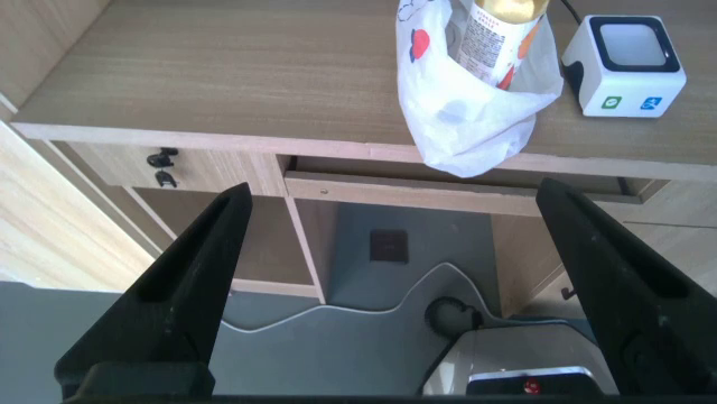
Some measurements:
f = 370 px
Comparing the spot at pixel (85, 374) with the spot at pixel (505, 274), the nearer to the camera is the spot at pixel (85, 374).
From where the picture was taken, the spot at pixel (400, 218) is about 116.4 cm away.
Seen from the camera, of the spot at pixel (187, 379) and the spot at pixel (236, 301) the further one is the spot at pixel (236, 301).
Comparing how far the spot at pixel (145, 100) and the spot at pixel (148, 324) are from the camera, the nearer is the spot at pixel (148, 324).
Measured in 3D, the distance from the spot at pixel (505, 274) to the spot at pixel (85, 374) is 103.6 cm.
